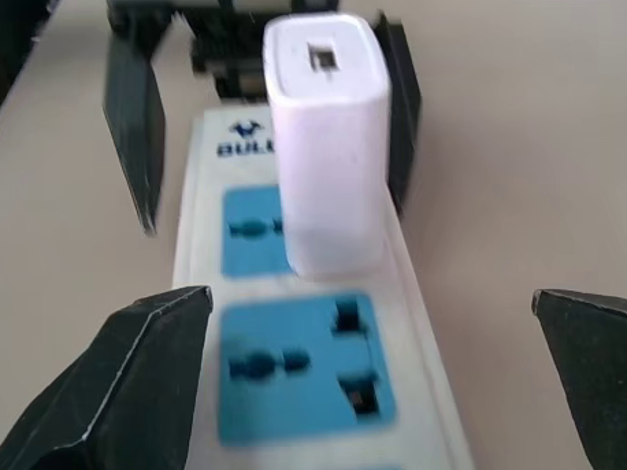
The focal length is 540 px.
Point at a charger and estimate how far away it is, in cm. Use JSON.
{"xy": [325, 139], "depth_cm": 10.7}
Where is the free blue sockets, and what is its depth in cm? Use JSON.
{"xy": [296, 373], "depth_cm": 11.4}
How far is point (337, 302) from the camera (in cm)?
12.5
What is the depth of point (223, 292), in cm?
12.7
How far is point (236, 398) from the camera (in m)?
0.108
